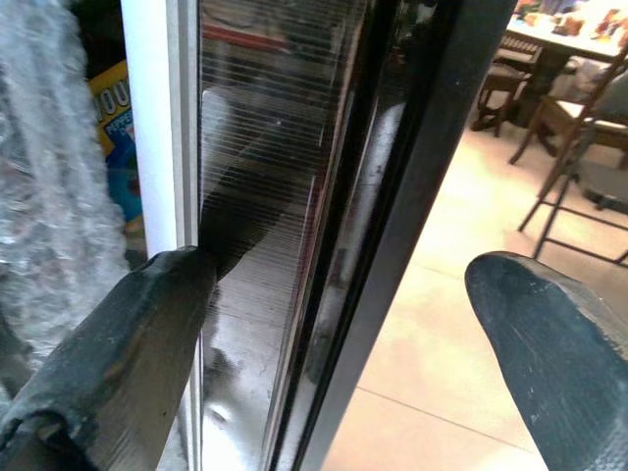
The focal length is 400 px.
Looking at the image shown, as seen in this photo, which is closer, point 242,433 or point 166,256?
point 166,256

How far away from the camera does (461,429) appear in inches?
34.74

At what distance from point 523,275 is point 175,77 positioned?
0.079m

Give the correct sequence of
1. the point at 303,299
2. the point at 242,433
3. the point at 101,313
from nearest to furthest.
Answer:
the point at 101,313 → the point at 303,299 → the point at 242,433

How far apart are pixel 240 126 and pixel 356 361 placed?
0.090m

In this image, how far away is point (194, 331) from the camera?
8.5cm

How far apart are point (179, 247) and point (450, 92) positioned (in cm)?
7.1

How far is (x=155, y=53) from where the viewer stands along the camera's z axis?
0.243ft

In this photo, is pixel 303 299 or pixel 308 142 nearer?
pixel 308 142

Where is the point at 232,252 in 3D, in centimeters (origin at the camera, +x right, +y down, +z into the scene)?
(-2.2, 0.5, 10.3)

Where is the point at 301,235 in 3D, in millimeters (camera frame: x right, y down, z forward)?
(-3, 1, 97)

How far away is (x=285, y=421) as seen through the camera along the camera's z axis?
6.19 inches

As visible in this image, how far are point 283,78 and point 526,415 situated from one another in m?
0.080

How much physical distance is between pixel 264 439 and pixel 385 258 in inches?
4.27

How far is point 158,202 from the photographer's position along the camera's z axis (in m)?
0.095

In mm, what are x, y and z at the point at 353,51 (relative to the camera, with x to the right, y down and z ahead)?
(7, -32, 71)

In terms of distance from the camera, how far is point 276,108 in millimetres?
78

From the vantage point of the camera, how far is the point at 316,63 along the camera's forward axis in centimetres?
7.2

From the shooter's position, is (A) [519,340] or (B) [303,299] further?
(B) [303,299]

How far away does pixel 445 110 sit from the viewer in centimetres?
7.7

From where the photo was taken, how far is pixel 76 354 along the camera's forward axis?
5.8 centimetres

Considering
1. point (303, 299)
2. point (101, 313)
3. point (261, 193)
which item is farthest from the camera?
point (303, 299)
